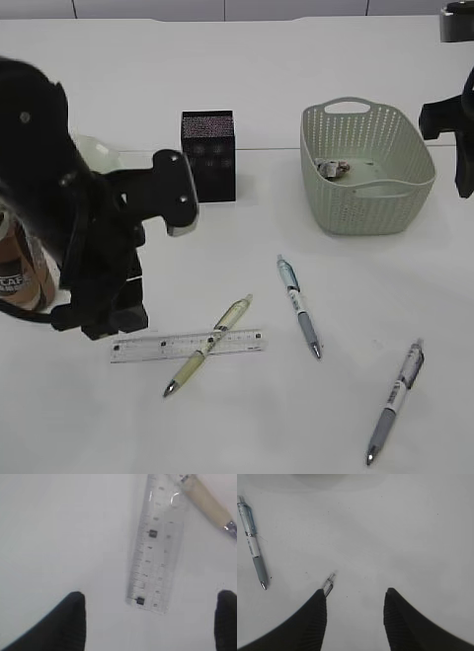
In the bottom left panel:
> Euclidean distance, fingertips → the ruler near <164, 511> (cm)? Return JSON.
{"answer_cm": 9.7}
